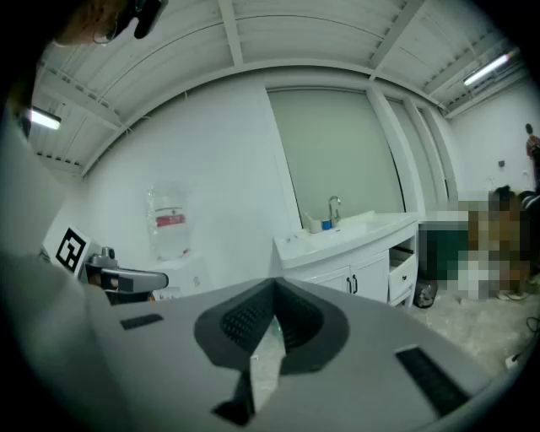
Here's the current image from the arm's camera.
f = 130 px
Query: Please tell me the depth of the point at x=180, y=278 as seen from the camera. (Unit: cm)
Result: approx. 51.9 centimetres
Query: What's the distance from my viewpoint to the point at x=262, y=234? (Unit: cm)
Result: approx. 106.4 centimetres
Query: In this picture, how far from the camera is the point at x=372, y=191? (Unit: cm)
Result: approx. 125.6 centimetres
